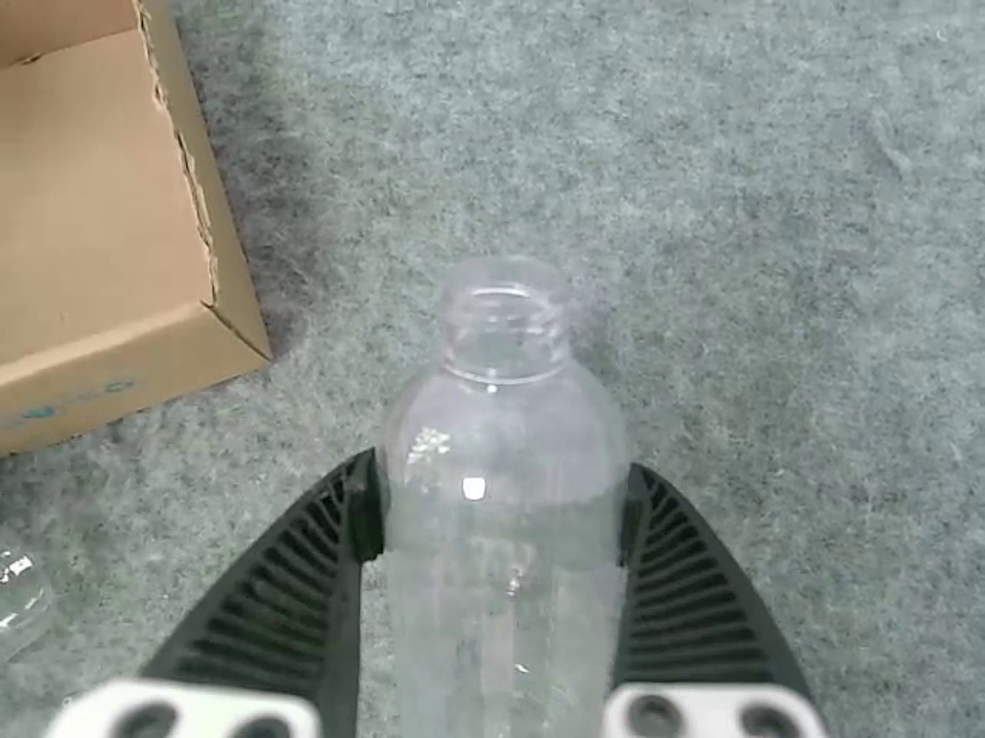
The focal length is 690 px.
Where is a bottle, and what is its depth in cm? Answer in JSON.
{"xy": [511, 549], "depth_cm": 13.0}
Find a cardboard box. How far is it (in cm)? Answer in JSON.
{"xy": [128, 300], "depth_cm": 24.5}
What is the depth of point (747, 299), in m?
0.243
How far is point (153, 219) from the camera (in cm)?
25.5
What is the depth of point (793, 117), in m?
0.265
